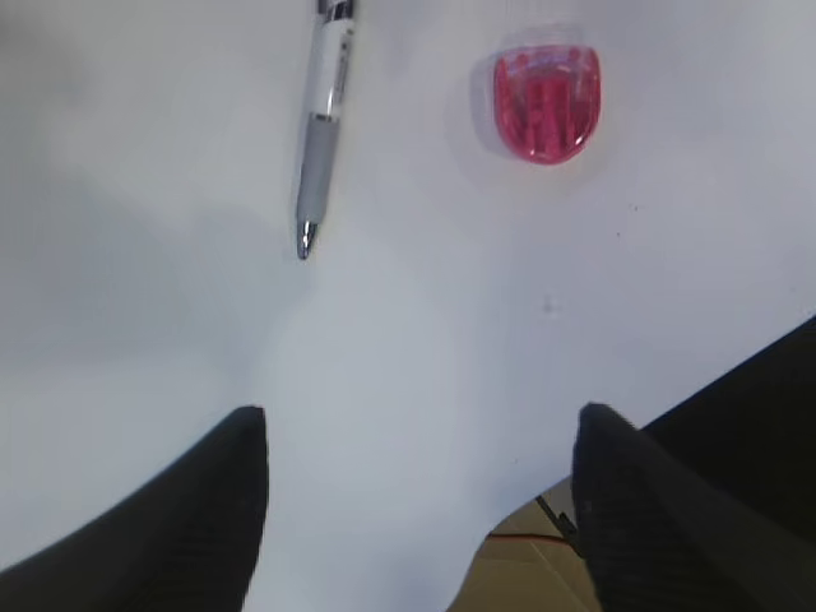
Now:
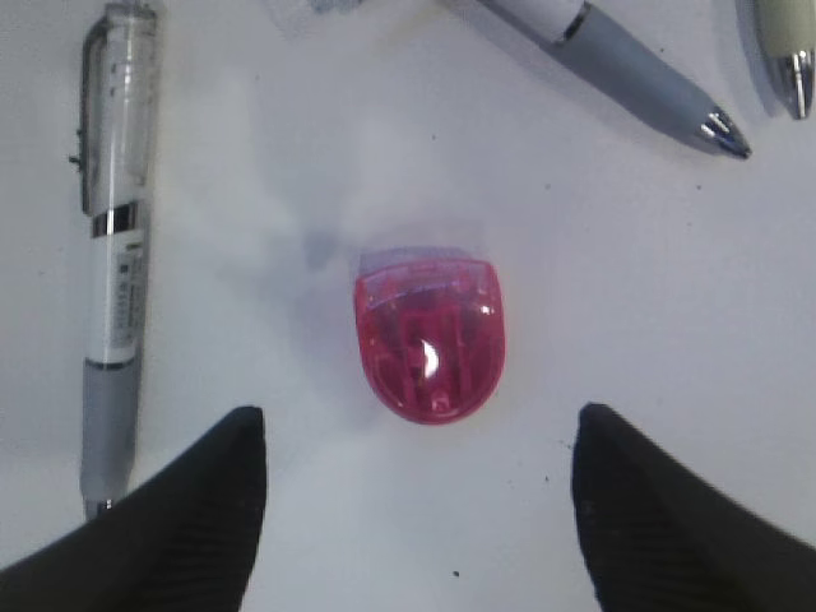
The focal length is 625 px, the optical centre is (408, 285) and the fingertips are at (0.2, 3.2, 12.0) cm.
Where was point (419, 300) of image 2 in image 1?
[540, 72]
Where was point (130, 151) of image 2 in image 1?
out of view
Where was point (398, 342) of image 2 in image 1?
[523, 103]
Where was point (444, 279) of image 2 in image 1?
[558, 59]
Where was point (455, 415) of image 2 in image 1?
[562, 158]
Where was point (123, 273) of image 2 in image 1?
[343, 49]
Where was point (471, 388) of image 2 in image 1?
[574, 138]
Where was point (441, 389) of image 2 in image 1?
[552, 138]
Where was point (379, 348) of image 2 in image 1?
[509, 107]
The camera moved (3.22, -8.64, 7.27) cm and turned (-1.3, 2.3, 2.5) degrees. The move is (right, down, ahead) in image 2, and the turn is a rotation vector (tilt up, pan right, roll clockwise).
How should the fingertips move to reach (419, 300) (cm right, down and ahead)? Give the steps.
Match in image 1: (540, 72)
Lens distortion: small
Without the rotation = (540, 72) rotated by (1.3, -2.3, -2.5) degrees = (505, 53)
Shift in y = 53 − 300 = -247 px
Pixels from centre = 53 − 285 = -232 px
Depth = (focal length × move down − pixels from centre × move ahead) / shift = (625 × (-8.64) − (-232) × 7.27) / (-247) = (-5400 − (-1686.64)) / (-247) = -3713.36 / (-247) = 15.0 cm
Right of the camera = (x − centre x) × depth / focal length = (419 − 408) × 15.0 / 625 = 0.3 cm
Down from the camera = (y − centre y) × depth / focal length = (300 − 285) × 15.0 / 625 = 0.4 cm
From the fingertips = (right, down, depth) − fingertips = (0.3, 0.4, 15.0) − (0.2, 3.2, 12.0) = (0.1, -2.8, 3.0) cm
If I closed now, would that point be between the fingertips? no
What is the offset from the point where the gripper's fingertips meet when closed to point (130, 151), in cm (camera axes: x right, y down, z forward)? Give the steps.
Match in image 1: out of view, so can't triangulate
Depth by eye ≈ 14.7 cm
Right of the camera = (x − centre x) × depth / focal length = (130 − 408) × 14.7 / 625 = -6.5 cm
Down from the camera = (y − centre y) × depth / focal length = (151 − 285) × 14.7 / 625 = -3.2 cm
From the fingertips = (right, down, depth) − fingertips = (-6.5, -3.2, 14.7) − (0.2, 3.2, 12.0) = (-6.7, -6.4, 2.7) cm
If I closed now, would that point be between the fingertips? no
